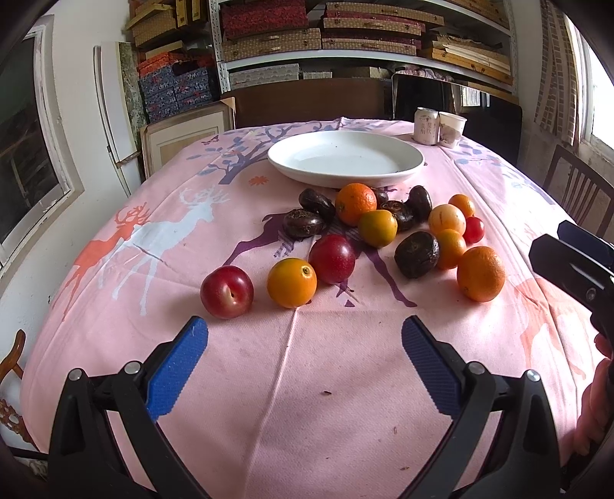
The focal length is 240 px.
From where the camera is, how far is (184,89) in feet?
3.460

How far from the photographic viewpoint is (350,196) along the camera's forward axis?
22.9 centimetres

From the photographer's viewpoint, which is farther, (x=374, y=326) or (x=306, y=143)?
(x=306, y=143)

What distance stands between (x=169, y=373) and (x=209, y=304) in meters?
0.089

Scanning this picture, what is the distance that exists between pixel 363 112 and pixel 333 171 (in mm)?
1006

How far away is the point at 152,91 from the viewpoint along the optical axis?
102.5 cm

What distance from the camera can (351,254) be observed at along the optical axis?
0.181 m

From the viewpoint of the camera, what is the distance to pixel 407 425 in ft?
0.324

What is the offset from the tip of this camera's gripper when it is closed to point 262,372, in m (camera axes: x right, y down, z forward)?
(-0.027, 0.044, 0.009)

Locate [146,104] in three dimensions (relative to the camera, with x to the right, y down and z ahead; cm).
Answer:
(-104.2, -97.8, 107.5)

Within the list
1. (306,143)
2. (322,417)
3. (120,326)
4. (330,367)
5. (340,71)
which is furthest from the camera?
(340,71)

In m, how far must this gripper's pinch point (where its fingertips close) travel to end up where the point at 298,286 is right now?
0.033

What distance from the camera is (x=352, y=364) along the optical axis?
5.43 inches

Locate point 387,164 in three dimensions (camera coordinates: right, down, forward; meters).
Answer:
(0.141, -0.148, 0.362)

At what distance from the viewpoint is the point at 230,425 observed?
10.9 cm

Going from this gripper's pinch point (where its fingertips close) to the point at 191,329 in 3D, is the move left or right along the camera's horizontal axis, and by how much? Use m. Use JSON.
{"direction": "left", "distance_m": 0.050}

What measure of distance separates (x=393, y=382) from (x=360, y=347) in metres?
0.034

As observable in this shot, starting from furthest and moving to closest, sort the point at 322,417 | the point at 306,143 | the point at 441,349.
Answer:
the point at 306,143 → the point at 322,417 → the point at 441,349

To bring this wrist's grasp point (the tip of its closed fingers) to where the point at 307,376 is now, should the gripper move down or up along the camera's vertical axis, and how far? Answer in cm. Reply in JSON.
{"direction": "down", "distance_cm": 4.4}

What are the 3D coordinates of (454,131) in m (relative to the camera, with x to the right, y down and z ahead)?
(0.358, -0.288, 0.421)

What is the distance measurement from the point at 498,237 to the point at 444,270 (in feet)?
0.365

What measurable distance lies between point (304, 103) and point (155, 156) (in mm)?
933

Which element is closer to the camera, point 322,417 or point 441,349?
point 441,349

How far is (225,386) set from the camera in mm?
131

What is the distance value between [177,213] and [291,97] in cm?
108.8

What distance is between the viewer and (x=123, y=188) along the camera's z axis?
1.086m

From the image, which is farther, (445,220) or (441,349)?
(445,220)
